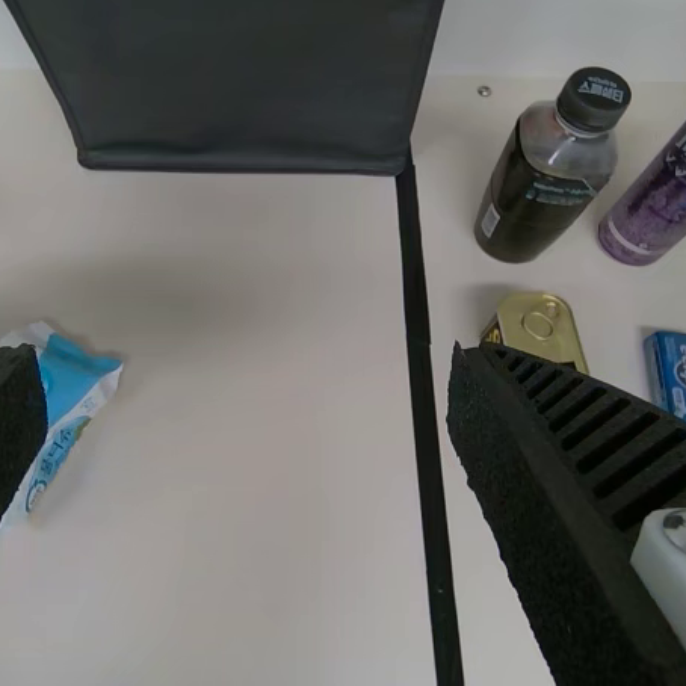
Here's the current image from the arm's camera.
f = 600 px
I need the width of the dark bottle located at x=558, y=157. 7.0 cm
Looking at this picture, how long is the dark bottle located at x=558, y=157? around 16.0 cm
What depth does the camera see the wet wipes pack located at x=79, y=380 at? Its depth is about 41.2 cm.
